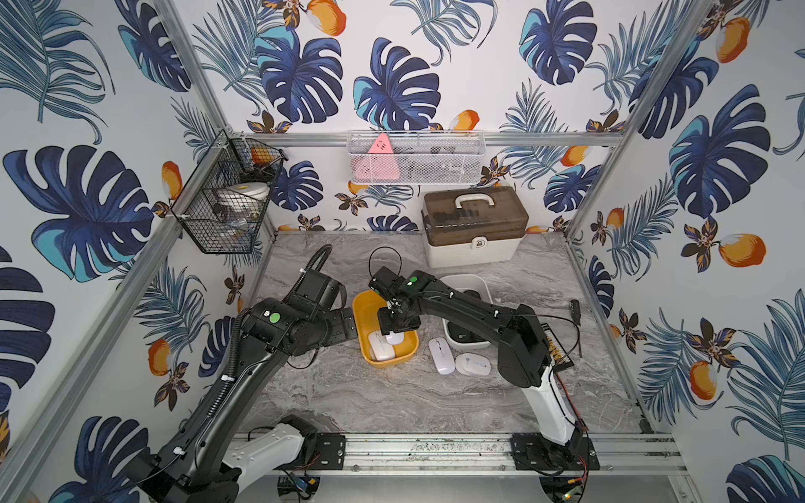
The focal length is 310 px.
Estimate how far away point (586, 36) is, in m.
0.763
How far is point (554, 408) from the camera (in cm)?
60.3
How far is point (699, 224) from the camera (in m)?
0.713
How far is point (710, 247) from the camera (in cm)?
68.8
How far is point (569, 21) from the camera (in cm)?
74.1
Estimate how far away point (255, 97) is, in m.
0.870
